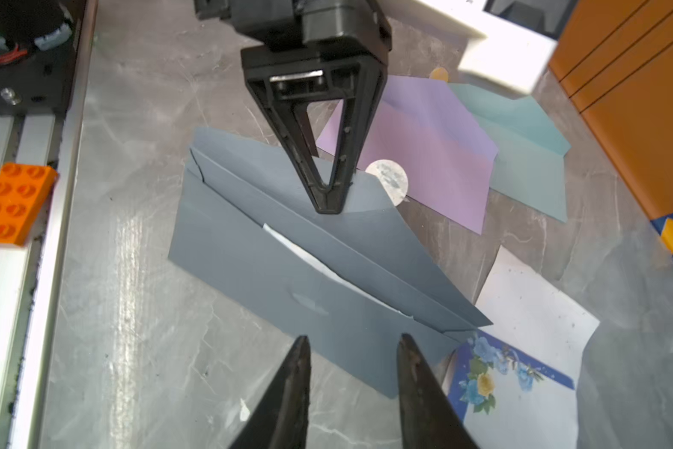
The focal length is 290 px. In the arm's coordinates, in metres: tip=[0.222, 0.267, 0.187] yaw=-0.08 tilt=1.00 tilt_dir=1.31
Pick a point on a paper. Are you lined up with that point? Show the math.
Paper: pixel (512, 396)
Spot straight below the gripper: (297, 355)
Error right in the picture ≈ 0.207 m
Error up in the picture ≈ -0.029 m
Picture right, in the arm's axes = (cos(yaw), sin(yaw)) = (cos(-0.08), sin(-0.08)) = (0.997, -0.080)
Picture up, in the arm's axes = (-sin(yaw), cos(yaw)) = (0.080, 0.997)
Move = error right × picture right + error up × picture up = 0.207 × (0.997, -0.080) + (-0.029) × (0.080, 0.997) = (0.204, -0.045) m
Goal = tip + move = (0.222, 0.267) + (0.204, -0.045) = (0.426, 0.222) m
Length of the move = √(0.204² + (-0.045)²) = 0.209 m
Lined up (within 0.02 m)? 0.209 ≥ 0.02, so no
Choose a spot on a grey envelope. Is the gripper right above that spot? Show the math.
Grey envelope: pixel (244, 190)
Spot straight below the gripper: (297, 355)
Error right in the picture ≈ -0.055 m
Error up in the picture ≈ 0.084 m
Picture right, in the arm's axes = (cos(yaw), sin(yaw)) = (cos(-0.08), sin(-0.08)) = (0.997, -0.080)
Picture up, in the arm's axes = (-sin(yaw), cos(yaw)) = (0.080, 0.997)
Move = error right × picture right + error up × picture up = -0.055 × (0.997, -0.080) + 0.084 × (0.080, 0.997) = (-0.048, 0.088) m
Goal = tip + move = (0.222, 0.267) + (-0.048, 0.088) = (0.174, 0.355) m
Length of the move = √((-0.048)² + 0.088²) = 0.100 m
Lined up (within 0.02 m)? 0.100 ≥ 0.02, so no
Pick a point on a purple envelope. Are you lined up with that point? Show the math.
Purple envelope: pixel (427, 133)
Spot straight below the gripper: (297, 355)
Error right in the picture ≈ 0.146 m
Error up in the picture ≈ 0.248 m
Picture right, in the arm's axes = (cos(yaw), sin(yaw)) = (cos(-0.08), sin(-0.08)) = (0.997, -0.080)
Picture up, in the arm's axes = (-sin(yaw), cos(yaw)) = (0.080, 0.997)
Move = error right × picture right + error up × picture up = 0.146 × (0.997, -0.080) + 0.248 × (0.080, 0.997) = (0.165, 0.236) m
Goal = tip + move = (0.222, 0.267) + (0.165, 0.236) = (0.387, 0.503) m
Length of the move = √(0.165² + 0.236²) = 0.288 m
Lined up (within 0.02 m)? 0.288 ≥ 0.02, so no
